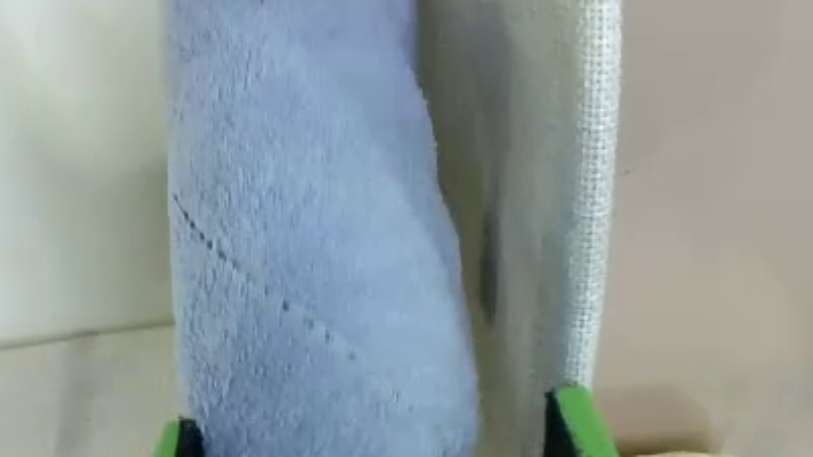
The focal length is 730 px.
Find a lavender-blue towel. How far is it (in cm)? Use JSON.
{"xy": [302, 239], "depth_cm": 14.4}
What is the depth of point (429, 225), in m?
0.156
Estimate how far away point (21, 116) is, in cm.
24.6
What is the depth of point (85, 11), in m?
0.232
